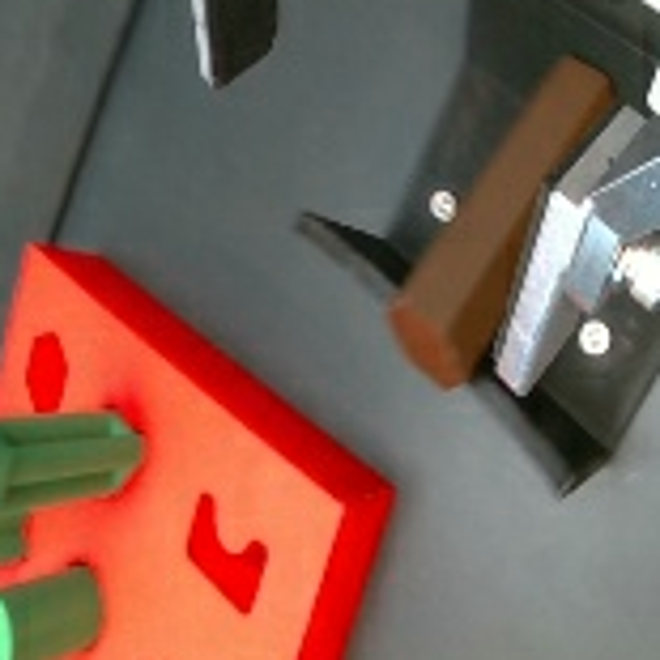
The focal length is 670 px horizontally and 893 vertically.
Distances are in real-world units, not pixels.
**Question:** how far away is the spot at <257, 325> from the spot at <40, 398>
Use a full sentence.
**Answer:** distance from the spot at <40, 398> to the spot at <257, 325> is roughly 13.5 centimeters

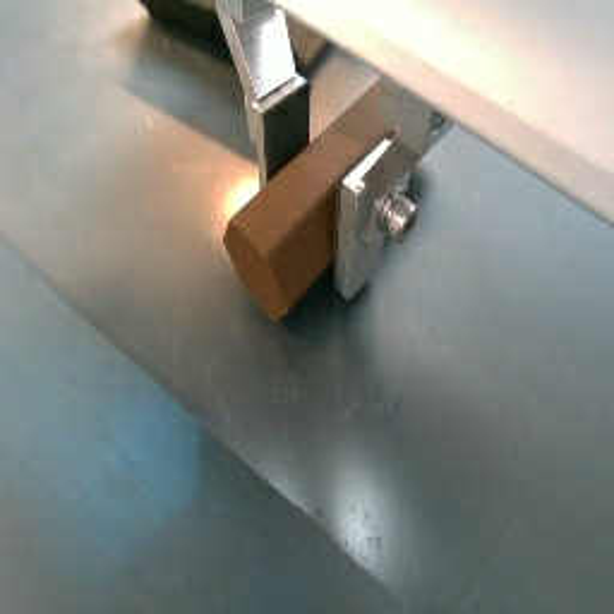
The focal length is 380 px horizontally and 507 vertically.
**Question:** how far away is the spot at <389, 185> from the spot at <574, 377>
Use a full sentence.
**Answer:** distance from the spot at <574, 377> to the spot at <389, 185> is roughly 8.7 centimeters

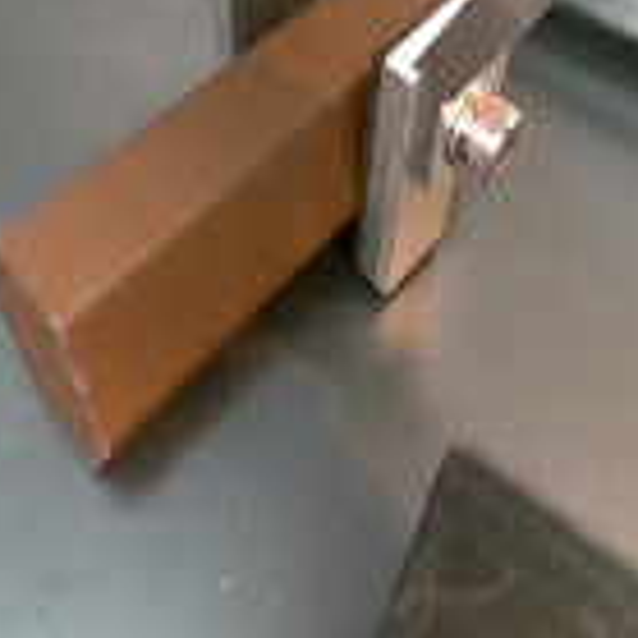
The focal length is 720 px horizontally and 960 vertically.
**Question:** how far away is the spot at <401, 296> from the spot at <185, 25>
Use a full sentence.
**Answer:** distance from the spot at <185, 25> to the spot at <401, 296> is roughly 8.1 centimeters

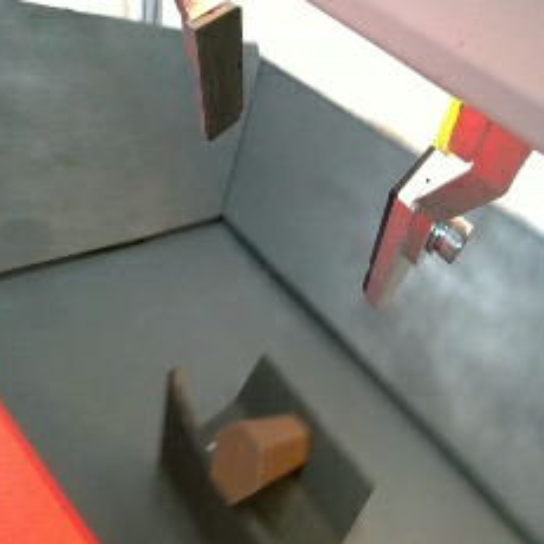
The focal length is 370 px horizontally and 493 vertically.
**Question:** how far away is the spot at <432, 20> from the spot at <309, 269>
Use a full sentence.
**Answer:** distance from the spot at <309, 269> to the spot at <432, 20> is roughly 39.4 centimeters

